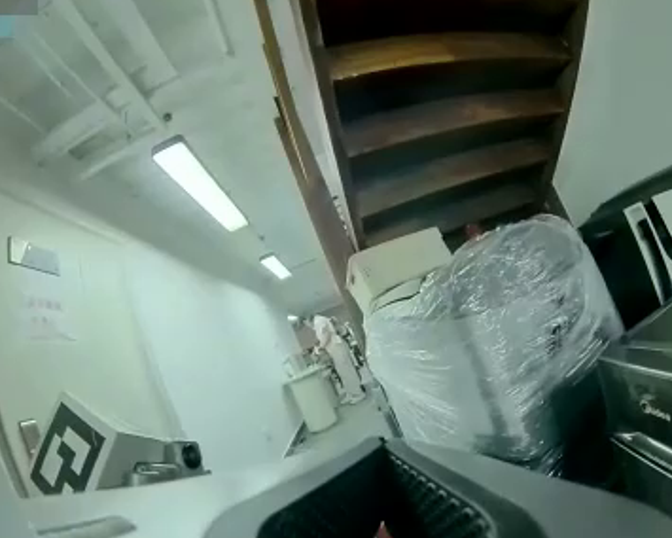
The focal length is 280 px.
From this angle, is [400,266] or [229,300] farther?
[229,300]

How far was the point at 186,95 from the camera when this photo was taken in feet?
4.89

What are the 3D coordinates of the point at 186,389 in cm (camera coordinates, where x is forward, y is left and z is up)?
(171.0, 99.9, -75.0)

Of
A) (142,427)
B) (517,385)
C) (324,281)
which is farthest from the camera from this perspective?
(324,281)

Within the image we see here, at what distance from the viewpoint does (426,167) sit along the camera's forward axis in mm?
1239

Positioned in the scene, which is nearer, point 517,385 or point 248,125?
point 517,385

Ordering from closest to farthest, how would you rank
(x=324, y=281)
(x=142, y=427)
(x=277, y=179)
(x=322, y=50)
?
1. (x=322, y=50)
2. (x=142, y=427)
3. (x=277, y=179)
4. (x=324, y=281)

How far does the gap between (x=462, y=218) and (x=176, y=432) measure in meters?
1.95

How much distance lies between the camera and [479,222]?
4.503 feet

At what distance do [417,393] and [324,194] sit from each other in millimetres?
1186

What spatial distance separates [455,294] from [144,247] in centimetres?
215.9

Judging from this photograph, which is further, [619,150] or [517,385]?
[619,150]

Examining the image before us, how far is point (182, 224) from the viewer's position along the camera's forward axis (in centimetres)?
268.2

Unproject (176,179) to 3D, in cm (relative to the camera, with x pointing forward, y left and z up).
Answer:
(166.1, 96.3, 54.9)

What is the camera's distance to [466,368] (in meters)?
0.46

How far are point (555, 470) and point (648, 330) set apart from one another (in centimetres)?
31.3

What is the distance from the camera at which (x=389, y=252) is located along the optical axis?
88.2 cm

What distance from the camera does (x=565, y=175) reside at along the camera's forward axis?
121.5cm

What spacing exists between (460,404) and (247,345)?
292.6 centimetres

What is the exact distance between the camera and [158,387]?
4.770ft

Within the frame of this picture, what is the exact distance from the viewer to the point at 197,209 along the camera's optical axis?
2.59 meters

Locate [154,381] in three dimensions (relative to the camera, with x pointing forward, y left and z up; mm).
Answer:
(1452, 1048, -599)

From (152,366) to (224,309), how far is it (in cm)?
142.9
